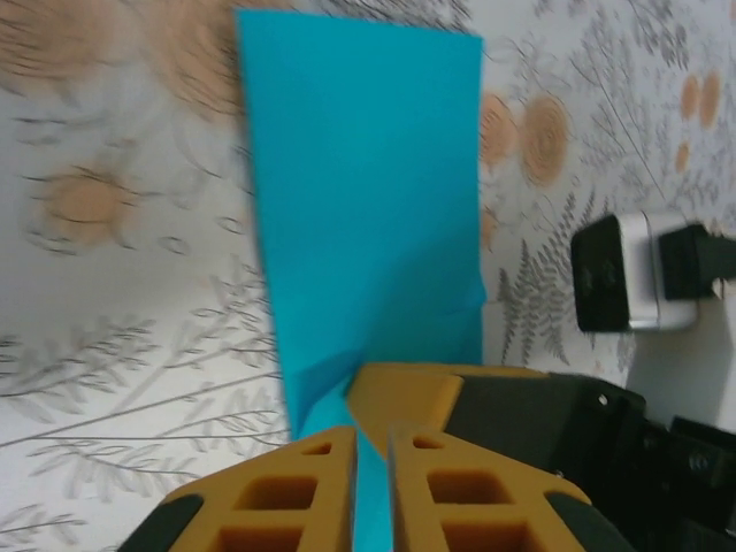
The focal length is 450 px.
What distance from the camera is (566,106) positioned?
0.210m

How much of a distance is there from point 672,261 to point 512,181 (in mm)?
74

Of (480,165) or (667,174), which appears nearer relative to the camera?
(480,165)

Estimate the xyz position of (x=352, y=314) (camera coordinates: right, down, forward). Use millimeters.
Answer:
(-4, 13, 152)

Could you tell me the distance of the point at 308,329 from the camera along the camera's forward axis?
141 millimetres

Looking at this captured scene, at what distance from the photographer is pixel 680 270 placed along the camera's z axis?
0.136 meters

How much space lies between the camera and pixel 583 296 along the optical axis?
0.560 feet

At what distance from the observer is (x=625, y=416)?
130mm

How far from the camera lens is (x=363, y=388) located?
14.9cm

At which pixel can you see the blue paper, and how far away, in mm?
(368,196), 146 mm

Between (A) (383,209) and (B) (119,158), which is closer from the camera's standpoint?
(B) (119,158)

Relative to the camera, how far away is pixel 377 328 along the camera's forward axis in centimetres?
16.0

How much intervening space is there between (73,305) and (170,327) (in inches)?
0.89

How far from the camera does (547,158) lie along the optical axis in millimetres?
208

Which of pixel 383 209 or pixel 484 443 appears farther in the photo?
pixel 383 209

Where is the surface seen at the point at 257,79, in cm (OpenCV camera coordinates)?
(-2.7, -5.1, 11.6)

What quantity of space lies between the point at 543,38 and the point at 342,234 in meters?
0.129

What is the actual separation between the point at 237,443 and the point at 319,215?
0.236ft
